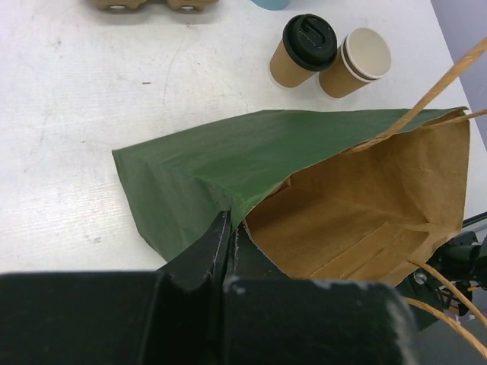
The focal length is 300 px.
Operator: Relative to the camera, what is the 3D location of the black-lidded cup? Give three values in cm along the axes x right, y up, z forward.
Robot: (8.9, 18.7, 41.7)
